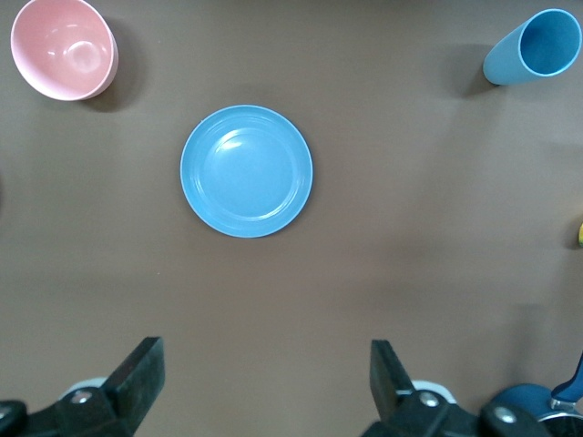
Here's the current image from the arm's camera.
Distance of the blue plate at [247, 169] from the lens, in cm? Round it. approximately 55 cm
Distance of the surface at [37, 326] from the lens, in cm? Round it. approximately 59 cm
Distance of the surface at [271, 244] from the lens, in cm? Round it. approximately 57 cm
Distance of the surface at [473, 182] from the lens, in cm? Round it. approximately 56 cm
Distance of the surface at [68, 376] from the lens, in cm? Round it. approximately 60 cm
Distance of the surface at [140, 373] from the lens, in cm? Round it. approximately 13 cm
